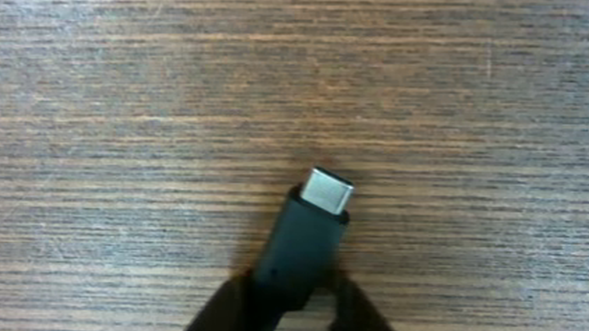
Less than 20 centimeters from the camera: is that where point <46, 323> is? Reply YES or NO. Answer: YES.
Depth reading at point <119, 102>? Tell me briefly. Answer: The range from the camera to point <119, 102> is 8.4 centimeters.
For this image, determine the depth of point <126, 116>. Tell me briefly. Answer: The z-distance from the camera to point <126, 116> is 8.5 centimeters.
